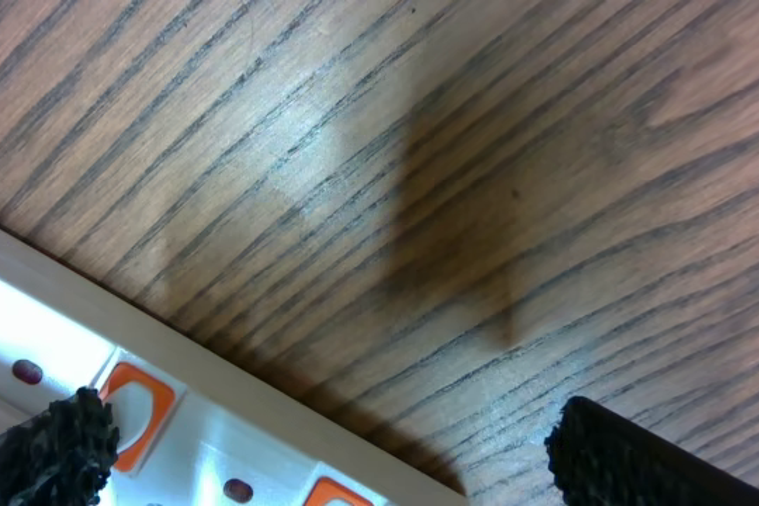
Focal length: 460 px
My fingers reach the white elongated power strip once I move 26 millimetres left, 12 millimetres down and 4 millimetres forward.
